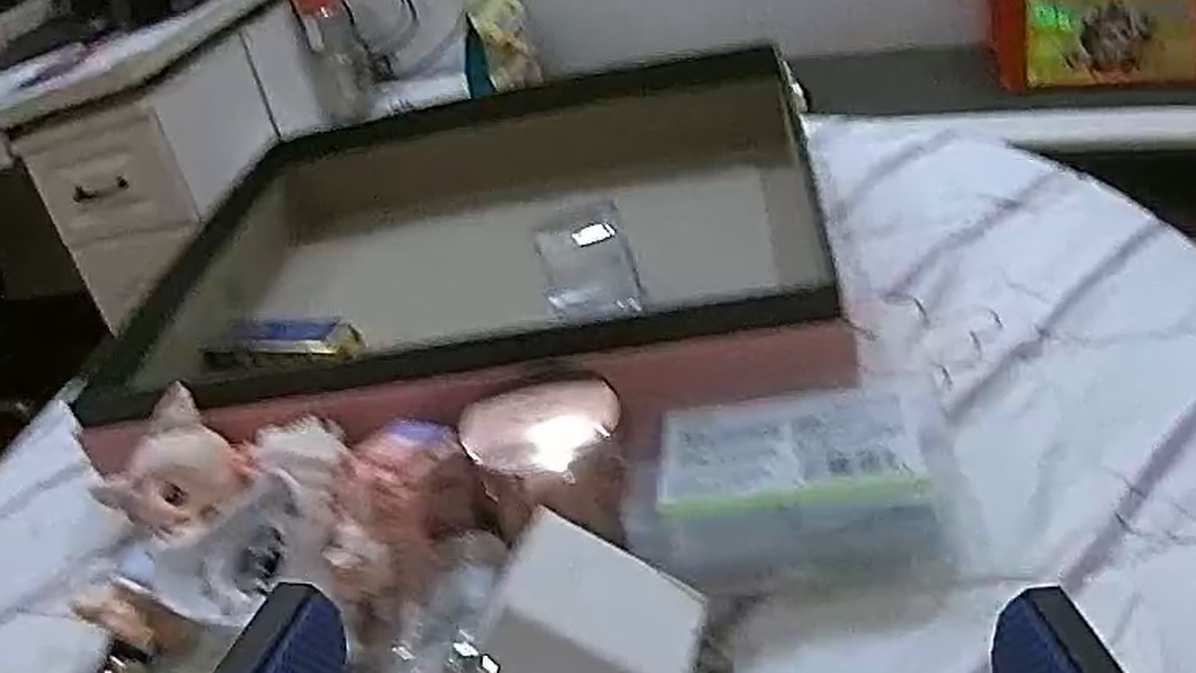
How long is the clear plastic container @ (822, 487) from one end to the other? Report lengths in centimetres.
8.4

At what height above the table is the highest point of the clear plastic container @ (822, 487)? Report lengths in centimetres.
3.0

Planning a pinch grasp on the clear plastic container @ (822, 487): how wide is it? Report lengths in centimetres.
5.3

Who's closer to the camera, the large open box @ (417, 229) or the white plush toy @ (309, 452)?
white plush toy

